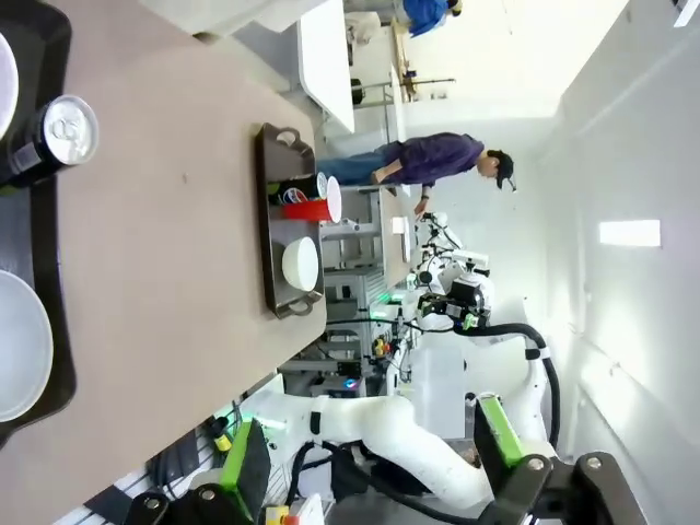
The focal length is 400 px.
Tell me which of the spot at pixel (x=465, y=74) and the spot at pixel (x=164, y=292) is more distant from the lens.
the spot at pixel (x=465, y=74)
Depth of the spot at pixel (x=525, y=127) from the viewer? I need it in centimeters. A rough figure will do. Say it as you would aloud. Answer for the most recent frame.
three hundred ninety-four centimetres
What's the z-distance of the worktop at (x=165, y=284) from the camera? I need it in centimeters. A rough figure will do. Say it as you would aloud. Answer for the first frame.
forty-seven centimetres
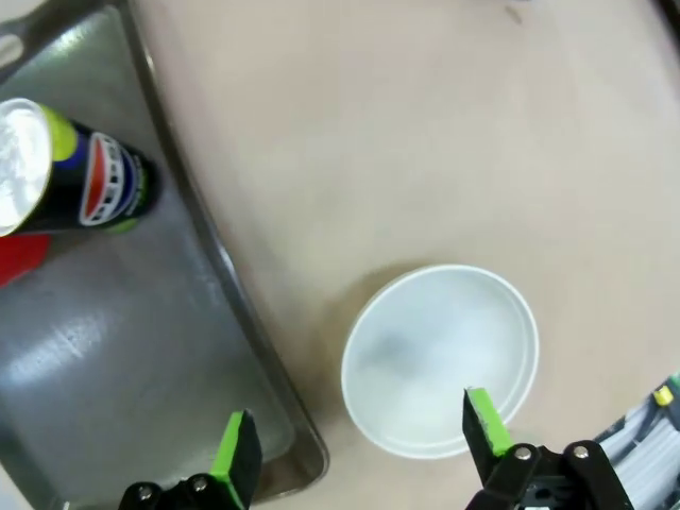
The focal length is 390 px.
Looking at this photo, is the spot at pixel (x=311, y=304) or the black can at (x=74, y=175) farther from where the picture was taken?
the spot at pixel (x=311, y=304)
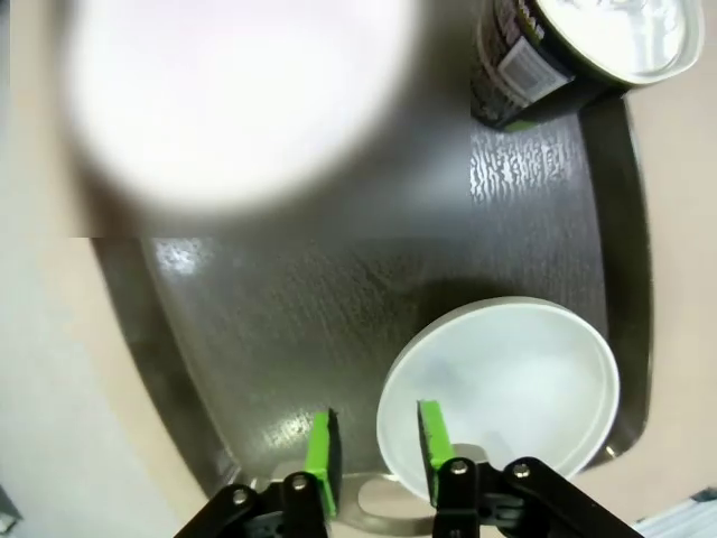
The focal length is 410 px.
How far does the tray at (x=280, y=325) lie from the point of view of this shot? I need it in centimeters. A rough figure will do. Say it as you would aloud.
twenty-two centimetres
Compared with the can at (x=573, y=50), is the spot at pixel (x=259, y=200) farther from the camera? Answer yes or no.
yes
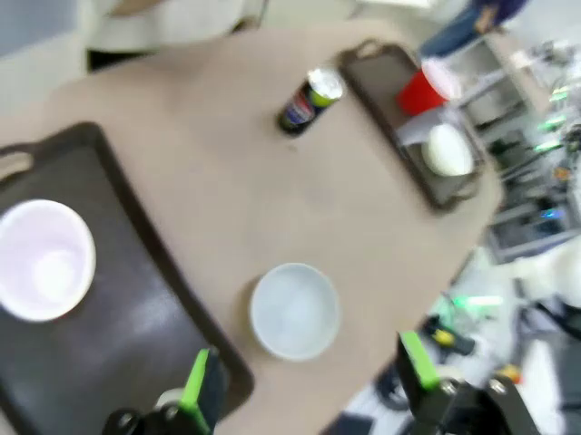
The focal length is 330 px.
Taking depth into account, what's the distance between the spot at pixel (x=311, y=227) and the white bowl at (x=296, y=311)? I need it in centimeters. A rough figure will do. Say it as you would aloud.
twelve centimetres
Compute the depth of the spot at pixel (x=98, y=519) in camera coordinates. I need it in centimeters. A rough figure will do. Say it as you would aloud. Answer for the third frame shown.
thirty-one centimetres
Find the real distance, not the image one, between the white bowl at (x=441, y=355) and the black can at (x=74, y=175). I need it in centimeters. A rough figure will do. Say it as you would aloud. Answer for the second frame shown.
twenty-two centimetres
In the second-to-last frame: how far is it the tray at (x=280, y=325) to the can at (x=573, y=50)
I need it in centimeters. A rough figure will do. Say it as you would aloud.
nineteen centimetres
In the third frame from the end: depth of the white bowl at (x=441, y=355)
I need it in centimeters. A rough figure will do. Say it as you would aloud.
twenty-four centimetres
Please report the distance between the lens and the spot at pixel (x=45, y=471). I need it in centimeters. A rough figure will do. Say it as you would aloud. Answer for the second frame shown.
twenty-three centimetres
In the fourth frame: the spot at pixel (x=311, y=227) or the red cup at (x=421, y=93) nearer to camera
the spot at pixel (x=311, y=227)
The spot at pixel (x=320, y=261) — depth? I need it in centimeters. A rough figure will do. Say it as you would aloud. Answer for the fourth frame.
forty-five centimetres
